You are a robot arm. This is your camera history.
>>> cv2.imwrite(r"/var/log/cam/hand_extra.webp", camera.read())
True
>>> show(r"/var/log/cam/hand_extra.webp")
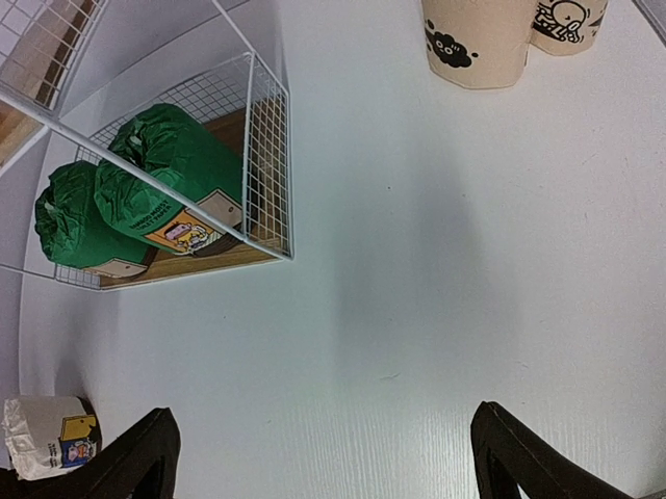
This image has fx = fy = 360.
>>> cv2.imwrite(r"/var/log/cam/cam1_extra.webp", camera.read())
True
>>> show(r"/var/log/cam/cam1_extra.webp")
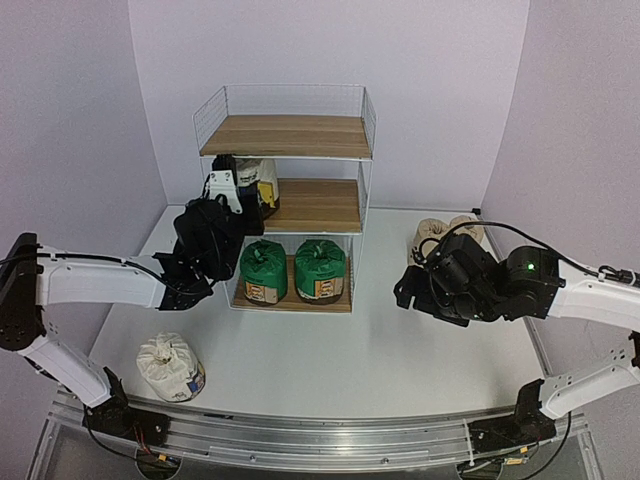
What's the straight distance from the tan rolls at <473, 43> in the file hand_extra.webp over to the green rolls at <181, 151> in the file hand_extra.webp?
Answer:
around 24.9 cm
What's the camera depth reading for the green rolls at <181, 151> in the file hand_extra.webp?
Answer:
around 24.4 cm
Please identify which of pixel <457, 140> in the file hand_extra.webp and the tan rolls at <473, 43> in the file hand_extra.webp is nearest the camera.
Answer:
the tan rolls at <473, 43> in the file hand_extra.webp
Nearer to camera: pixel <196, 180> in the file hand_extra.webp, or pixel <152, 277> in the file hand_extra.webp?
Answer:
pixel <196, 180> in the file hand_extra.webp
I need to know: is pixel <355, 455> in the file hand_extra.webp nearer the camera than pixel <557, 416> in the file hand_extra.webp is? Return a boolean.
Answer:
false
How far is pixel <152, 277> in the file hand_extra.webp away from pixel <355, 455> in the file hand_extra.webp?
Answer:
around 29.1 cm
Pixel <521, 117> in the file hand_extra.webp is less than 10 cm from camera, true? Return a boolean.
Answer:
false
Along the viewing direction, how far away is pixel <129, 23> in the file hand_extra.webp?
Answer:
around 49.6 cm
